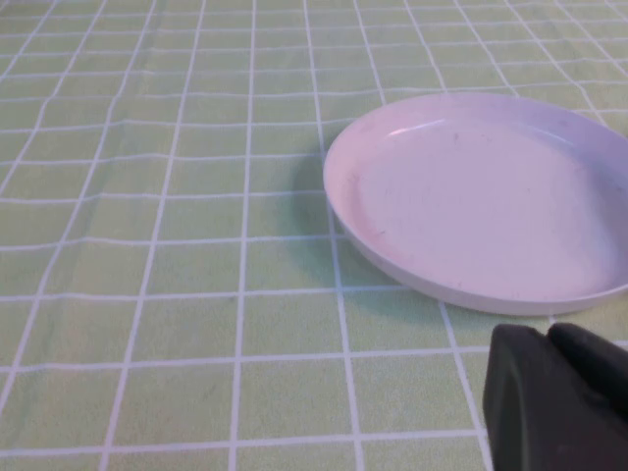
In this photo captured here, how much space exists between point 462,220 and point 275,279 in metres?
0.11

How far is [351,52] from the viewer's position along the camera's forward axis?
490 mm

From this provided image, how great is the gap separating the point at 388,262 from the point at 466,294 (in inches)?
1.55

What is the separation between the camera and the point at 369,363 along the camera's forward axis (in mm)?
256

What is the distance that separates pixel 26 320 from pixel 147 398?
78mm

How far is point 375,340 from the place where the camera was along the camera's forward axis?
266 mm

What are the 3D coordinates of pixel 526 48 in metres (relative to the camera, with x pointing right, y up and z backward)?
(0.178, 0.161, -0.492)

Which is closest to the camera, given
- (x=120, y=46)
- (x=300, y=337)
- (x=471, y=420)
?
(x=471, y=420)

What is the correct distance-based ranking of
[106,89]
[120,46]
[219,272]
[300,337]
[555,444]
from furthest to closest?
1. [120,46]
2. [106,89]
3. [219,272]
4. [300,337]
5. [555,444]

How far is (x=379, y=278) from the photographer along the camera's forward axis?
0.967 feet

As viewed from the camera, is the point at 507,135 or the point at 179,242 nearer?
the point at 179,242

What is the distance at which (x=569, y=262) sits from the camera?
0.30 metres

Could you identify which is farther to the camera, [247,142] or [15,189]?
[247,142]

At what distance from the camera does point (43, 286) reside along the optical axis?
0.29 m

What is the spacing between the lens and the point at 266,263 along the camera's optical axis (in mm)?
304

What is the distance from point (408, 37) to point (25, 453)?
428 millimetres

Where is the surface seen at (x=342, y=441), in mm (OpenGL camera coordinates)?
(13, -76, -229)

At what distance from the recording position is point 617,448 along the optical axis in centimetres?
7.0

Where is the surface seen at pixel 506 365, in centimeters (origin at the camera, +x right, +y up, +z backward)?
(3.3, -2.1, -10.1)

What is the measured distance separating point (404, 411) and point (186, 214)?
16.6 centimetres

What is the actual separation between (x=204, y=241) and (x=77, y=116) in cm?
16.7

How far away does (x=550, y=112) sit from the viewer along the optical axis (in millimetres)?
382

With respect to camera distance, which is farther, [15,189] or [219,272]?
[15,189]
